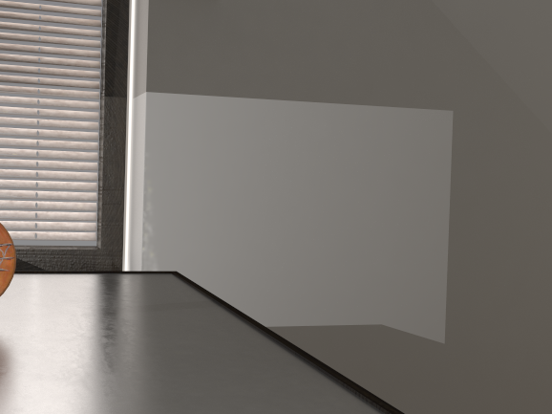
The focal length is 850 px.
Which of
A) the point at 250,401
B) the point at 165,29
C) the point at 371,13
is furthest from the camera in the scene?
the point at 371,13

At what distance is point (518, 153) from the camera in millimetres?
3118

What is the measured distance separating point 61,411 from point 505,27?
256cm

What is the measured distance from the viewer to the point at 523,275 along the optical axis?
3151 millimetres

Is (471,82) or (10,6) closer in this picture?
(10,6)

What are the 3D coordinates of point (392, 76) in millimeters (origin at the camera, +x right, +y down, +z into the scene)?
(407, -454, 2952)

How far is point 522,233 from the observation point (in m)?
3.14

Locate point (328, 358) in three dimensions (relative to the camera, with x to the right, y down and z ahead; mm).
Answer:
(181, 525, 2928)

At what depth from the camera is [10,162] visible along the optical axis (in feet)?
9.45

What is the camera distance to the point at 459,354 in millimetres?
3084

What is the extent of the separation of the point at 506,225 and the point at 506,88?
0.50m

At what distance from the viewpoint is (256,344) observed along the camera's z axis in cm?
132

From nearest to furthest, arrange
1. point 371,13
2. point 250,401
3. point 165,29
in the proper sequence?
point 250,401, point 165,29, point 371,13

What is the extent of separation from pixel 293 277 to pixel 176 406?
1929 mm

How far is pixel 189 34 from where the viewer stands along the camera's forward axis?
8.96 ft

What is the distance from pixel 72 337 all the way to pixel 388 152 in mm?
1821

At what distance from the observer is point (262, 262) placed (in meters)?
2.84

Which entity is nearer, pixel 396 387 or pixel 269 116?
pixel 269 116

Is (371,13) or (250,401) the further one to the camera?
(371,13)

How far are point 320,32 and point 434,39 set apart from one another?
0.43 metres

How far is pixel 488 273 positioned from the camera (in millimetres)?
3104

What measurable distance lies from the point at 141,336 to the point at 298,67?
1658mm

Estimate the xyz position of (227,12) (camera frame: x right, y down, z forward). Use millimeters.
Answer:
(-156, -627, 2766)
